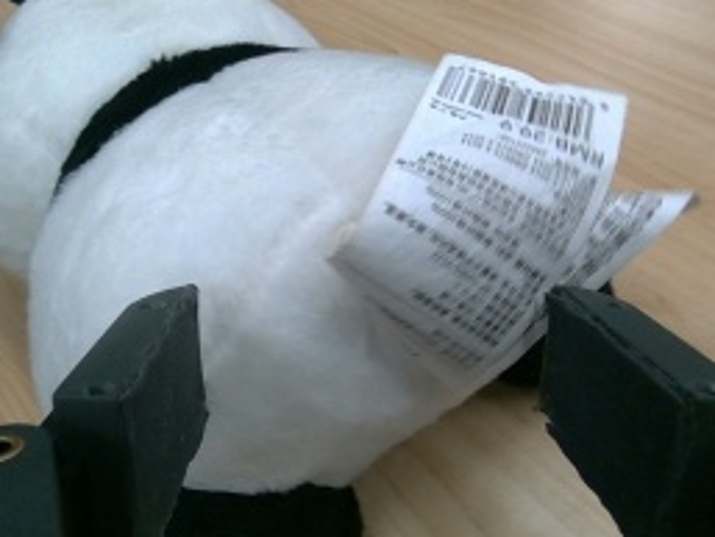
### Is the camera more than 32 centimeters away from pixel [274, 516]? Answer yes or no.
No

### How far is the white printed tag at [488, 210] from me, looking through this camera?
It's about 12 centimeters away.

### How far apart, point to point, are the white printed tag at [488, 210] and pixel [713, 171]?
20 centimeters or so.

